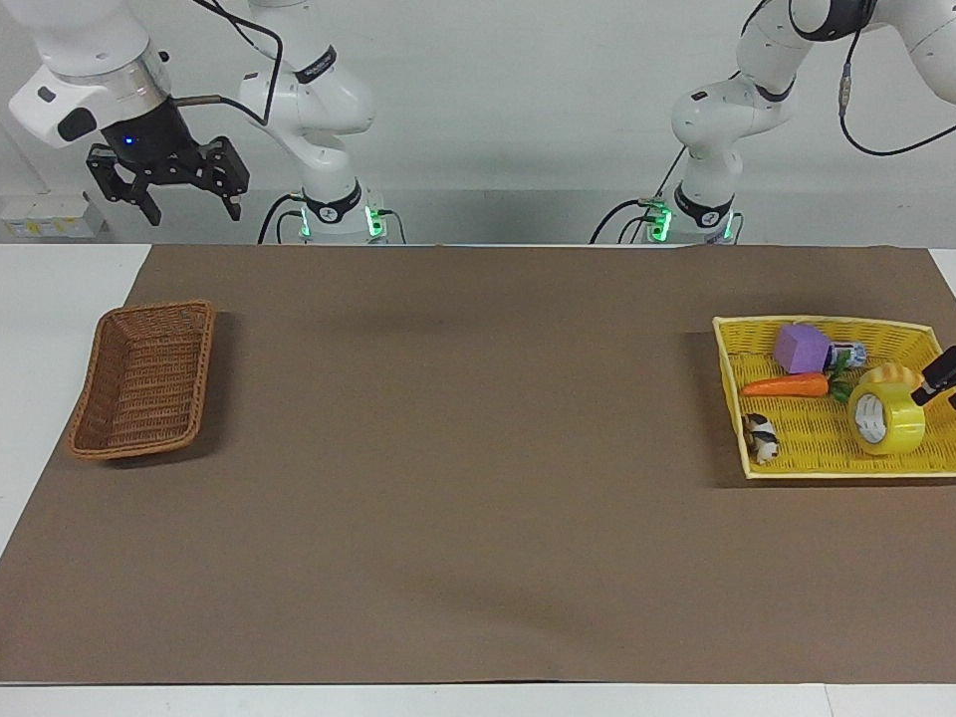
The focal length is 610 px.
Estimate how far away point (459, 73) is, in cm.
160.6
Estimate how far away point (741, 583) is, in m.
0.857
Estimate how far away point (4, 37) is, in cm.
149.7
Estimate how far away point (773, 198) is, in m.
1.952
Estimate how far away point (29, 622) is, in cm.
80.9
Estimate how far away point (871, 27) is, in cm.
81.7
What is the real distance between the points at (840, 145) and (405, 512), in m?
1.699
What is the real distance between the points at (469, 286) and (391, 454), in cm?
38.0
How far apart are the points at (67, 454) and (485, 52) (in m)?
1.280
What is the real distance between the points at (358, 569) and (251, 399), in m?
0.355
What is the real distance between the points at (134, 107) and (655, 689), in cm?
86.2
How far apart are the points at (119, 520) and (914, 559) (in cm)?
115.9
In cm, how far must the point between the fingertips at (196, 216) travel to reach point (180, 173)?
8.6
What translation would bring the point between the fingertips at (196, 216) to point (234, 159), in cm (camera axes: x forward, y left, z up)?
-5.9, -7.1, 4.7
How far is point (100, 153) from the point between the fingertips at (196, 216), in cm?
11.4
